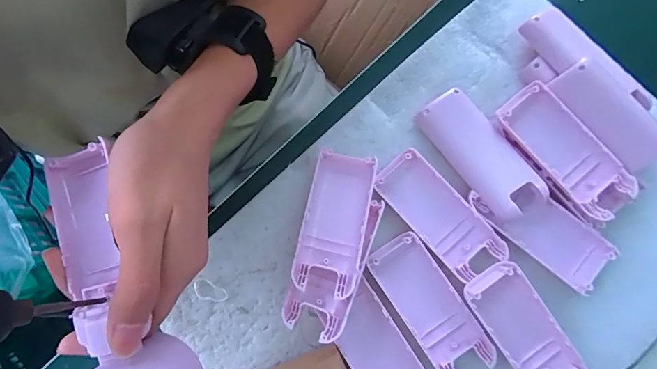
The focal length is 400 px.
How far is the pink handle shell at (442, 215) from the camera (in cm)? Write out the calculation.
Edge pixels: (401, 153), (505, 261)
True size ≈ 11.2 cm
Apparent size = √((505 - 401)² + (261 - 153)²) = 150 px
Distance = focal length × true size / apparent size = 400 × 11.2 / 150 = 29.9 cm
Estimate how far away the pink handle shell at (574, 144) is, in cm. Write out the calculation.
Edge pixels: (513, 96), (619, 208)
True size ≈ 11.3 cm
Apparent size = √((619 - 513)² + (208 - 96)²) = 154 px
Distance = focal length × true size / apparent size = 400 × 11.3 / 154 = 29.4 cm
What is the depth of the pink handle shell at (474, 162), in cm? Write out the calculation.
Edge pixels: (428, 103), (522, 215)
True size ≈ 11.0 cm
Apparent size = √((522 - 428)² + (215 - 103)²) = 146 px
Distance = focal length × true size / apparent size = 400 × 11.0 / 146 = 30.1 cm
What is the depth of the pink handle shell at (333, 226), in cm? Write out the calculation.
Edge pixels: (364, 158), (339, 300)
True size ≈ 10.3 cm
Apparent size = √((364 - 339)² + (300 - 158)²) = 144 px
Distance = focal length × true size / apparent size = 400 × 10.3 / 144 = 28.6 cm
